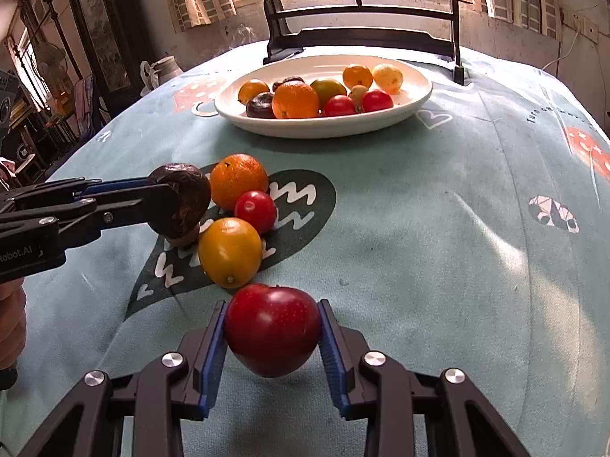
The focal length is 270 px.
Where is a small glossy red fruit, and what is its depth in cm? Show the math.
Location: (254, 208)
Opposite edges: (240, 197), (274, 222)
Size in pixels = sqrt((274 - 240)**2 + (222 - 197)**2) = 42 px
Real size ~ 2.7 cm
Depth = focal length * real size / size in pixels = 270 * 2.7 / 42 = 17.4 cm
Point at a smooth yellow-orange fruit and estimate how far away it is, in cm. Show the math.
Location: (229, 250)
Opposite edges: (207, 228), (254, 275)
Size in pixels = sqrt((254 - 207)**2 + (275 - 228)**2) = 66 px
Real size ~ 3.7 cm
Depth = focal length * real size / size in pixels = 270 * 3.7 / 66 = 15.1 cm
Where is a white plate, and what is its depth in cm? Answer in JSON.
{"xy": [353, 126], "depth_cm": 20.1}
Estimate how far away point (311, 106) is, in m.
0.23
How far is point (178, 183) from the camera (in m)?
0.14
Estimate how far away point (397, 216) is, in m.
0.17
